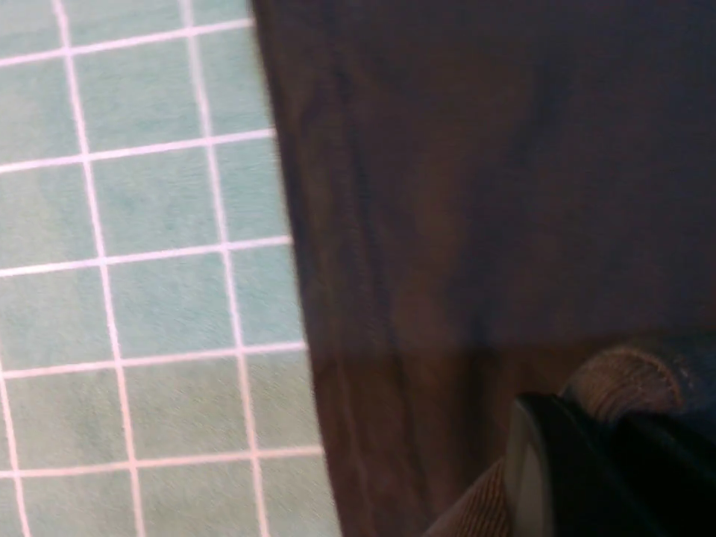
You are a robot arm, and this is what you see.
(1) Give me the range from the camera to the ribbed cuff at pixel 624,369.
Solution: 12.2 centimetres
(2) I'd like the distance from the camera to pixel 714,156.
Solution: 21.9 centimetres
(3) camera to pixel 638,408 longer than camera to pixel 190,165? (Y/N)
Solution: N
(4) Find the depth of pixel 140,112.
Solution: 24.0 centimetres
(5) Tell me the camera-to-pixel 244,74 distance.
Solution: 23.7 centimetres
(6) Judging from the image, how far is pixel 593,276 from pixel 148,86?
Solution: 16.6 centimetres
